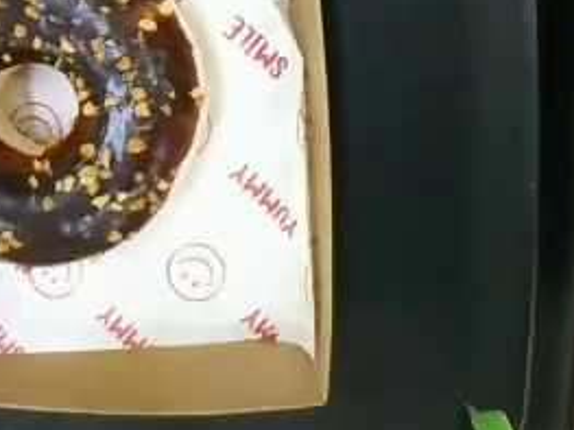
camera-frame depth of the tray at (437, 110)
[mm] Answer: 225 mm.
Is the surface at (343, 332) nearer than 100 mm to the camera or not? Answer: No.
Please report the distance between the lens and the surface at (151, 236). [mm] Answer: 237 mm.
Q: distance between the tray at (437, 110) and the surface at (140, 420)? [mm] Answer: 139 mm.
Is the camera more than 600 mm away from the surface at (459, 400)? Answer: No.
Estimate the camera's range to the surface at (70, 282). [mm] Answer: 240 mm.
